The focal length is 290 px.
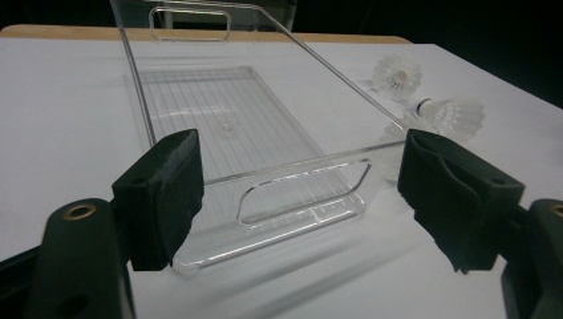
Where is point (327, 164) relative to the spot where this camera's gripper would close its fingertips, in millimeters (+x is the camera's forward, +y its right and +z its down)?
(48, 20, 7)

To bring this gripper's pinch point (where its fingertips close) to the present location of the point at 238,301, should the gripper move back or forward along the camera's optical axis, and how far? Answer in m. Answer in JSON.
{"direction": "forward", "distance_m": 0.057}

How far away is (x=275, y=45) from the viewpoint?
12.56 inches

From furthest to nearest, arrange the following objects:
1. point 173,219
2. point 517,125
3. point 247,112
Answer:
1. point 517,125
2. point 247,112
3. point 173,219

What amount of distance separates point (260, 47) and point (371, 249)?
10.31 inches

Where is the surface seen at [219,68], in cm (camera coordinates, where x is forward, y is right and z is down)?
(37.3, -8.0, -11.8)

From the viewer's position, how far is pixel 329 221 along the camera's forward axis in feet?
0.729

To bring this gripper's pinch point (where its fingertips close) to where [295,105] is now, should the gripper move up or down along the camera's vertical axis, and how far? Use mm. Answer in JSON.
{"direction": "up", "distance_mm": 54}

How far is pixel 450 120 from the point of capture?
34.4 cm

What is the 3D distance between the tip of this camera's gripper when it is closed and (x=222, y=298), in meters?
0.108

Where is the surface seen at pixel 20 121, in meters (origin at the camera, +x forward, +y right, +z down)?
(0.232, -0.212, -0.031)

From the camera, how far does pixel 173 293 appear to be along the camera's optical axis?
0.527ft

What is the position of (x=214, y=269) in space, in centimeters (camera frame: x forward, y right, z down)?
(17.6, -4.1, 6.7)

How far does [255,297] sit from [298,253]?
0.042 meters

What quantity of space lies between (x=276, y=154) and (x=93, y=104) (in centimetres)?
17.8

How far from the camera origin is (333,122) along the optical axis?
0.263 metres

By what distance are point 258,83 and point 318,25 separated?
1911 millimetres

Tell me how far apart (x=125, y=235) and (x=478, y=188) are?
0.288 ft

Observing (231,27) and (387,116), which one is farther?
(231,27)

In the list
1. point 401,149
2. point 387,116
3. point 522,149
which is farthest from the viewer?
point 522,149

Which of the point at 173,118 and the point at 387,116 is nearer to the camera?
the point at 387,116

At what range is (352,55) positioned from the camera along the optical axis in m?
0.529

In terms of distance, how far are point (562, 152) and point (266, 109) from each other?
41.2 centimetres

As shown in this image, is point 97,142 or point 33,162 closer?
point 33,162

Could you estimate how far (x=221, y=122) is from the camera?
0.936 feet

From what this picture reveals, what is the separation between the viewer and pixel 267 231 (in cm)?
20.2

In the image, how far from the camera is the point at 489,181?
0.070 metres
